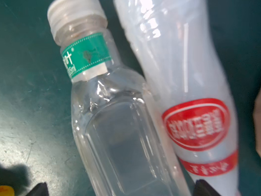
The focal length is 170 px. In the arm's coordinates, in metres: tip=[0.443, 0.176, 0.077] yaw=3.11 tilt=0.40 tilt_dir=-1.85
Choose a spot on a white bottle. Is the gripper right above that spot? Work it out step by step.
White bottle: at (181, 62)
Where the gripper would land: (114, 187)
Gap right in the picture ≈ 0.041 m
Gap up in the picture ≈ 0.068 m
Picture right, in the arm's axes = (cos(yaw), sin(yaw)) = (cos(3.11), sin(3.11)) = (-1.000, 0.032)
Picture up, in the arm's axes = (-sin(yaw), cos(yaw)) = (-0.032, -1.000)
Move = gap right × picture right + gap up × picture up = 0.041 × (-1.000, 0.032) + 0.068 × (-0.032, -1.000) = (-0.043, -0.067) m
Goal = tip + move = (0.443, 0.176) + (-0.043, -0.067) = (0.400, 0.109) m
Distance to move = √((-0.043)² + (-0.067)²) = 0.080 m
Lined up (within 0.02 m)? 0.080 ≥ 0.02, so no
